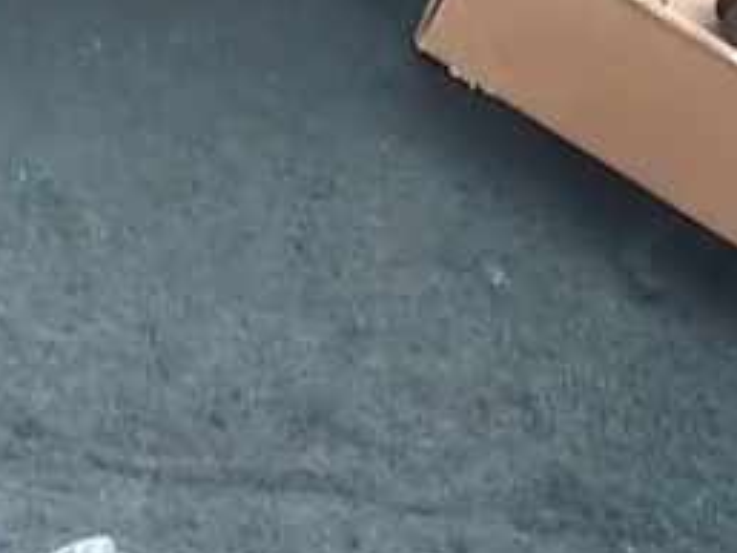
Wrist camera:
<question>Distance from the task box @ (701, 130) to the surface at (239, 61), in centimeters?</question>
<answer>Close to 9.7 cm.</answer>
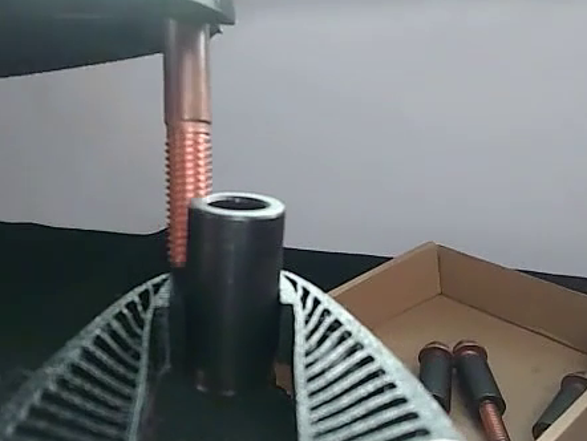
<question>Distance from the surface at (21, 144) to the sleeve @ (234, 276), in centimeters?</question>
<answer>Close to 57.7 cm.</answer>
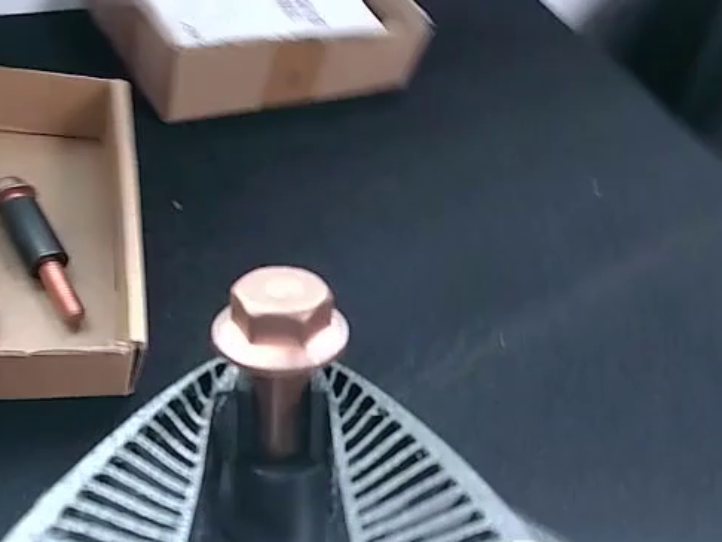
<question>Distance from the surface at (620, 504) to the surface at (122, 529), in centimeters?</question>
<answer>Close to 28.4 cm.</answer>
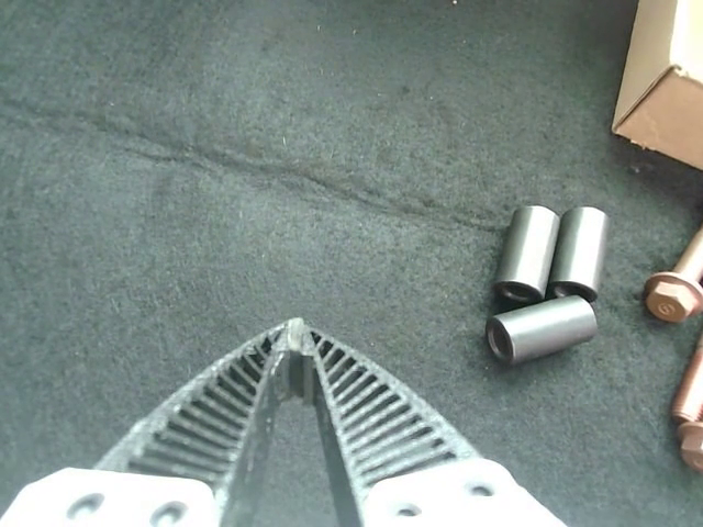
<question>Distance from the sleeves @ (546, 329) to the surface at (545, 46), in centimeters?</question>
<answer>Close to 15.5 cm.</answer>
